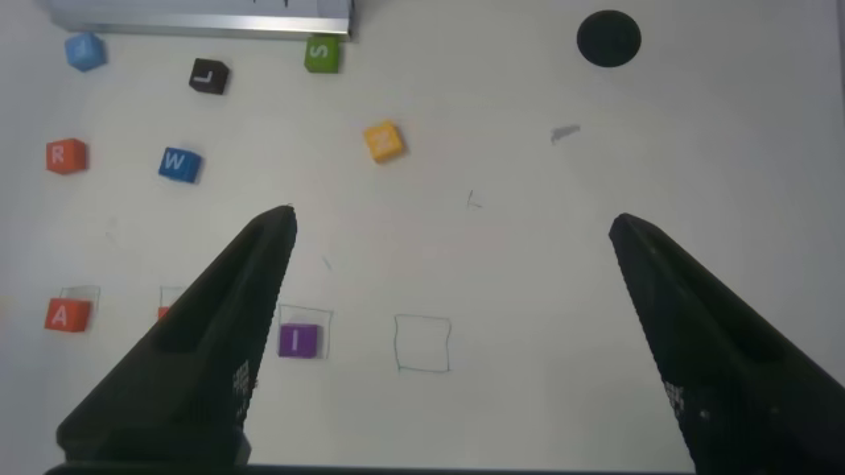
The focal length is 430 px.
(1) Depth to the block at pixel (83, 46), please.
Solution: 44.5 cm
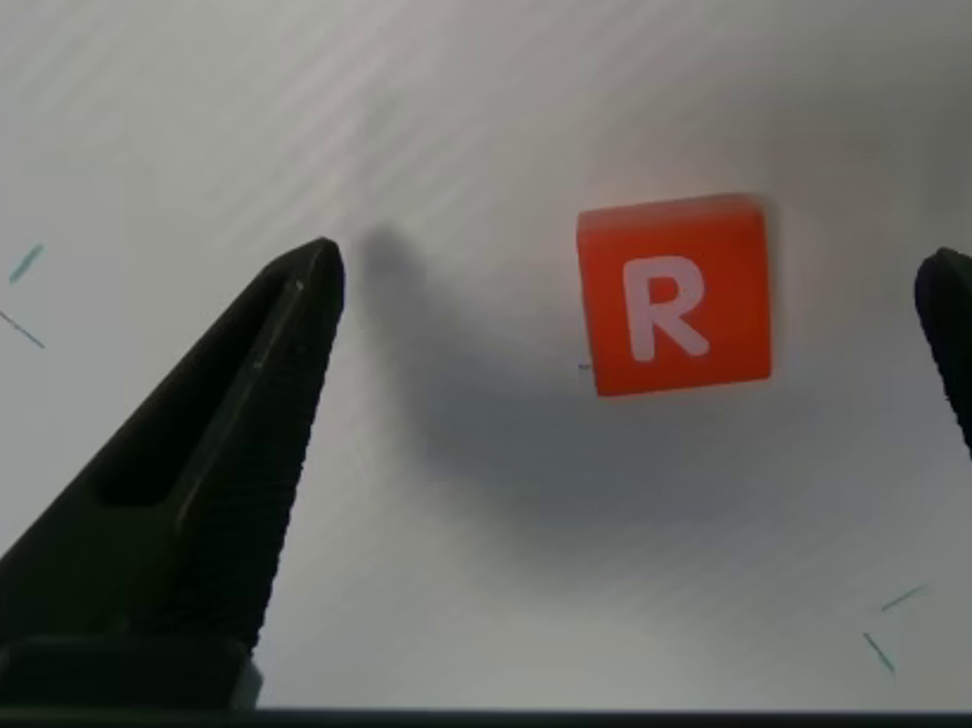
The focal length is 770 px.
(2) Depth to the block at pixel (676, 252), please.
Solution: 12.0 cm
